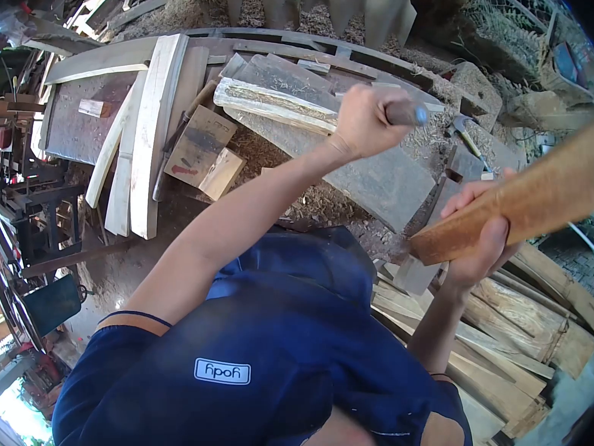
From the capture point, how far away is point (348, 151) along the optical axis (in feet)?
0.830

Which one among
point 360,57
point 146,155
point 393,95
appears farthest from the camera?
point 360,57

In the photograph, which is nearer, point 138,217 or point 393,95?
point 393,95

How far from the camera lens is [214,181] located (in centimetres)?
56.2

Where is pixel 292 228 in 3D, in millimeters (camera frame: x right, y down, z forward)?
(-11, 15, 621)

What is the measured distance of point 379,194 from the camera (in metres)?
0.442

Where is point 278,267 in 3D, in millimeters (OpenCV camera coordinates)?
(-26, 65, 338)

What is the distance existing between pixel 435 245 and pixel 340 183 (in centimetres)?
26.3

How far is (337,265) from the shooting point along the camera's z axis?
1.189ft

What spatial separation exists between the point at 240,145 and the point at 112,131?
47.6 centimetres

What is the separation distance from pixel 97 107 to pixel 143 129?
29.2cm

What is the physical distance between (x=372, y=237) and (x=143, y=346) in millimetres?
584

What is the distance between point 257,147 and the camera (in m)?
0.570

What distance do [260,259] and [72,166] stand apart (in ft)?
6.908

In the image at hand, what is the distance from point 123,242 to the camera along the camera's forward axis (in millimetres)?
1360

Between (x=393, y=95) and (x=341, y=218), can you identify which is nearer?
(x=393, y=95)

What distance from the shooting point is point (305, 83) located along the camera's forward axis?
15.60 inches

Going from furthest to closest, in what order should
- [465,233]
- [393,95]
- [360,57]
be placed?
[360,57], [393,95], [465,233]

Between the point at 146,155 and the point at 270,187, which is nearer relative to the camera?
the point at 270,187

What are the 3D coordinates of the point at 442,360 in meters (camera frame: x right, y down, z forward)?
(0.217, 0.197, 0.250)

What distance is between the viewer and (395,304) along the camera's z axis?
43.71 inches

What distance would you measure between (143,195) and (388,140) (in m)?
0.634

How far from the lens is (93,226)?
127.8 cm
